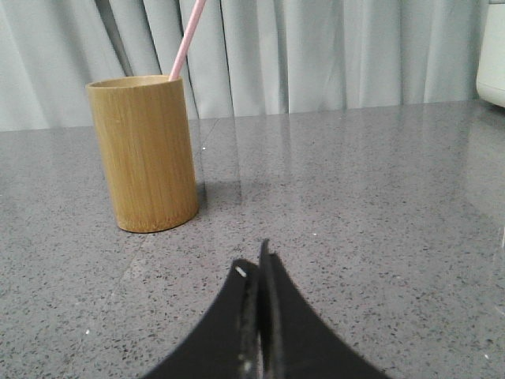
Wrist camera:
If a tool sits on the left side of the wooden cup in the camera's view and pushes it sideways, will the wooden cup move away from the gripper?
no

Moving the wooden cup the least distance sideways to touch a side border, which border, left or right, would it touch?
left

